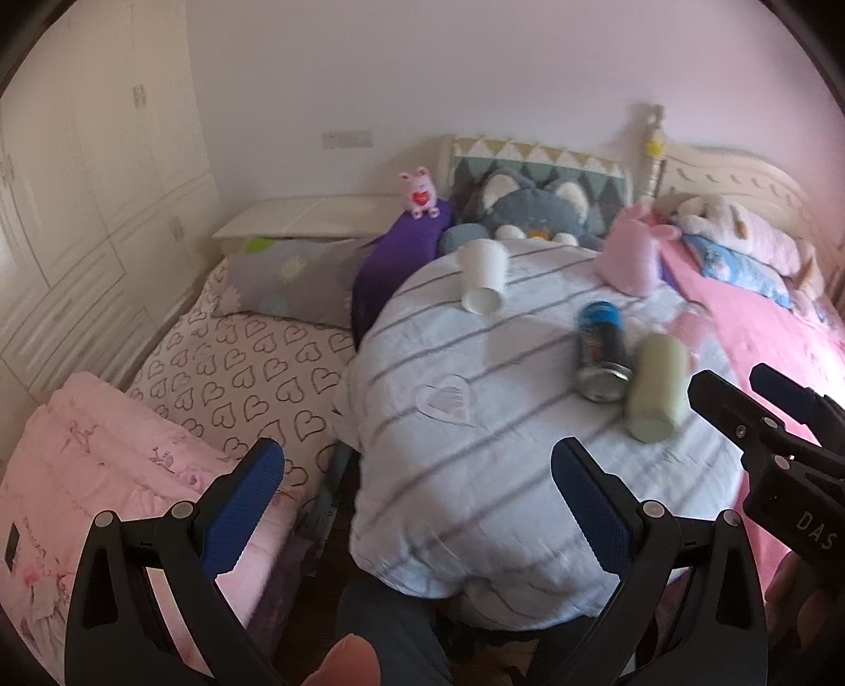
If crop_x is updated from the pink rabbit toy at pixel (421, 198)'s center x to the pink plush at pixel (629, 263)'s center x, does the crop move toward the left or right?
right
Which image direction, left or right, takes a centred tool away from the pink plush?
left
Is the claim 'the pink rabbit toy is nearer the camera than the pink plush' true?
no
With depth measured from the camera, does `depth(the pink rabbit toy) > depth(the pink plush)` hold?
yes
